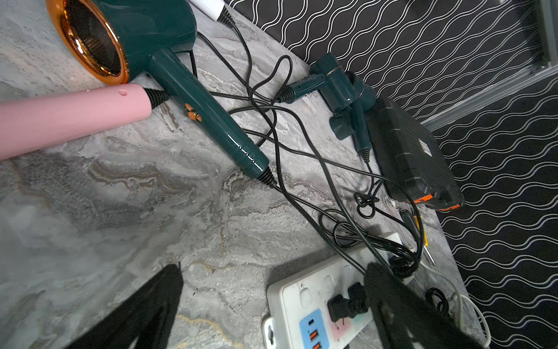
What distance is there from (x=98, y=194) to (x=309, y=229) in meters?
0.246

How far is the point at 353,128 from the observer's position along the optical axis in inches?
16.86

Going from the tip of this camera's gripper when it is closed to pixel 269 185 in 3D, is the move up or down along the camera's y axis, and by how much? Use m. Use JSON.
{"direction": "up", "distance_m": 0.025}

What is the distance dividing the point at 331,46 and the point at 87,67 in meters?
0.514

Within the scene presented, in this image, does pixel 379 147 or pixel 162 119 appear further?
pixel 379 147

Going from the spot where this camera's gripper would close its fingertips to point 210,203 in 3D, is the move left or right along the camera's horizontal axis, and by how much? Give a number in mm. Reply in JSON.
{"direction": "left", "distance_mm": 71}

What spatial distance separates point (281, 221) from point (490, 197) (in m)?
0.728

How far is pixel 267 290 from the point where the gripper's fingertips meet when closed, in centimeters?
14.6

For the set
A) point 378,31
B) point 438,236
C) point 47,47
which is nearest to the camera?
point 47,47

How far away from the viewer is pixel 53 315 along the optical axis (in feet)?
0.421

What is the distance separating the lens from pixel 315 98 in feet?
1.507

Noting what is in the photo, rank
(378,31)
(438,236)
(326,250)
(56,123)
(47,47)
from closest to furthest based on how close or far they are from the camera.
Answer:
(56,123) < (47,47) < (326,250) < (378,31) < (438,236)

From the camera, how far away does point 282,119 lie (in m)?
0.353

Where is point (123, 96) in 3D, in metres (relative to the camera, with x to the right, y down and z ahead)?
(-0.138, -0.059, 0.178)

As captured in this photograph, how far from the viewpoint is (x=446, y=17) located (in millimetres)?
469

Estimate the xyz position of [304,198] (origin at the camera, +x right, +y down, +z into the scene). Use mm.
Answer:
(47, 49, 309)

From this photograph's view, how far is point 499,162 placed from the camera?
1.960ft

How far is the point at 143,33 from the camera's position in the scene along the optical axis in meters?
0.186

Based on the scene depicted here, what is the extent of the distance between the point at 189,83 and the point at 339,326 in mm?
300

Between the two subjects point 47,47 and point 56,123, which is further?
point 47,47

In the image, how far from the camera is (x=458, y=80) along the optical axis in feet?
2.024

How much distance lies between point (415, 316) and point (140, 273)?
188 mm

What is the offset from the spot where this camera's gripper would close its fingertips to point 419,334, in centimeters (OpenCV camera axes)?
(4.7, 0.1, -3.2)

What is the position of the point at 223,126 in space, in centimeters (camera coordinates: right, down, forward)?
(-5.9, -4.1, 22.4)

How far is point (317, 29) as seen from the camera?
486 mm

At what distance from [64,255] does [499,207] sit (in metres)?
0.924

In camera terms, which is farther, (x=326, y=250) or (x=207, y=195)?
(x=326, y=250)
